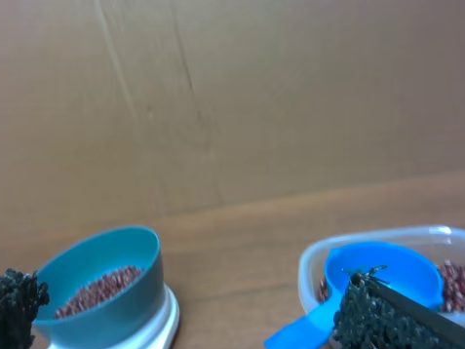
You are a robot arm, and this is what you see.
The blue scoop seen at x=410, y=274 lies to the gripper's right.
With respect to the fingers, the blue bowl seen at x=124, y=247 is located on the left.
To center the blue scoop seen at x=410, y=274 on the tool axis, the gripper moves 0.188 metres right and 0.121 metres down.
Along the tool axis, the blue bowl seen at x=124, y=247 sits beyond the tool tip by 0.285 metres.
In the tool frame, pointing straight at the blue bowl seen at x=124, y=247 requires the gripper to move down.
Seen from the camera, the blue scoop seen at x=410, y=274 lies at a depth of 0.271 metres.
